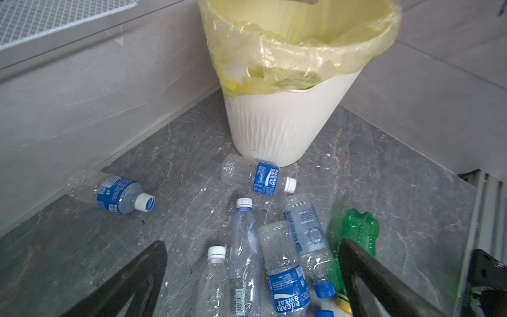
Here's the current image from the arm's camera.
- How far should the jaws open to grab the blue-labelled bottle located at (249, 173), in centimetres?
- 6.0cm
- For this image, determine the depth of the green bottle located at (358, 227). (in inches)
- 13.1in
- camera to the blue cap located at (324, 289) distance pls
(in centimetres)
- 29.4cm
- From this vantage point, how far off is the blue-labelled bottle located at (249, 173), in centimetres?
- 37.1cm
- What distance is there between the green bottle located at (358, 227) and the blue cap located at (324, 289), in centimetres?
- 11.9cm
